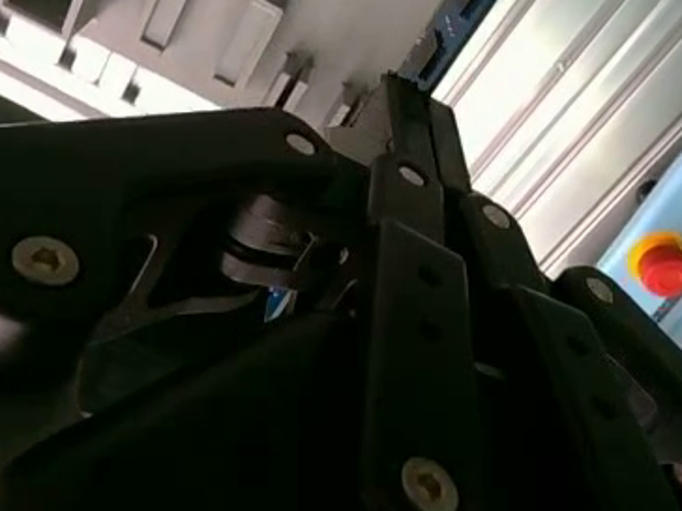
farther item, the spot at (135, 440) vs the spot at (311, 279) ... the spot at (311, 279)
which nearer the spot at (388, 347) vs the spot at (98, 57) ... the spot at (388, 347)
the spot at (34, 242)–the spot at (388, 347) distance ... 3.9 centimeters
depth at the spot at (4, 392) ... 7.4 centimeters
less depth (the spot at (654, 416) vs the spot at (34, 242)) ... the spot at (34, 242)
